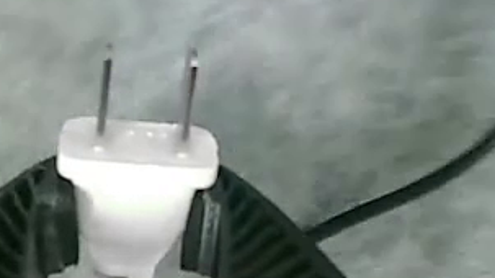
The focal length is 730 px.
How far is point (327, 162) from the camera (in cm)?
18.8
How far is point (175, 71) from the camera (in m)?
0.173
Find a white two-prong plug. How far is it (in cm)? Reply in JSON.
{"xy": [134, 172], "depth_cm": 11.6}
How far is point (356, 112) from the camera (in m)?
0.183
